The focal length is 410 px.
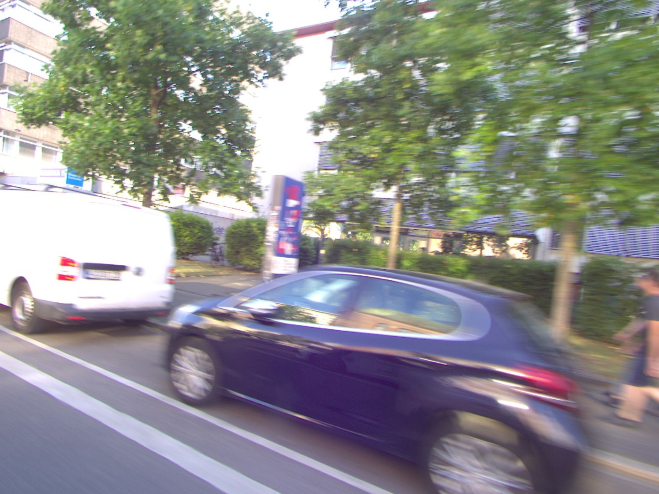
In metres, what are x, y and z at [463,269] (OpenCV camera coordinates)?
(4.06, 0.67, 12.46)

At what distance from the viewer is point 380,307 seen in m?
3.15

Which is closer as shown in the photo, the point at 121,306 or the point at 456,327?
the point at 456,327

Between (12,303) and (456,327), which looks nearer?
(456,327)

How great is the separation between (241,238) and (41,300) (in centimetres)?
1132

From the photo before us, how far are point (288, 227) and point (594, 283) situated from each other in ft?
24.6

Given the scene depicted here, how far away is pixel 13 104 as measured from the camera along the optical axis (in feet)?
37.6

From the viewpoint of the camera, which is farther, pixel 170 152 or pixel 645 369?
pixel 170 152

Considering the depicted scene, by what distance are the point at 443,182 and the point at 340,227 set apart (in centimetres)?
1152

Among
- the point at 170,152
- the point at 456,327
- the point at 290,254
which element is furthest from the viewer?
the point at 170,152

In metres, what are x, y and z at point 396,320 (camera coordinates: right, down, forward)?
(0.67, 0.71, 4.08)

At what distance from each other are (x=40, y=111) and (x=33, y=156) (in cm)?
2701

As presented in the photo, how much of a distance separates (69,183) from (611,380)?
24569 mm

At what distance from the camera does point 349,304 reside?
3.14 meters

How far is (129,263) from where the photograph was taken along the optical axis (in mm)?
5628

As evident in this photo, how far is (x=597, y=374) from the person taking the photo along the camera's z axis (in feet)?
21.4

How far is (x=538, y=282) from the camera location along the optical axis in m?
11.7

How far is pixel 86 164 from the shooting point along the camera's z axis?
34.1 ft

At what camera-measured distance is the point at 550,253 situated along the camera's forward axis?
784 inches

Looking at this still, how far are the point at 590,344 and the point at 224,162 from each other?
35.8ft

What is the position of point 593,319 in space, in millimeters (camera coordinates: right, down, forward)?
(5855, 1564, 9234)

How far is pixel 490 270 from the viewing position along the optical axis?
39.9 feet

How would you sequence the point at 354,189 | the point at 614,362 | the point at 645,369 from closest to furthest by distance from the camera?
the point at 645,369
the point at 614,362
the point at 354,189
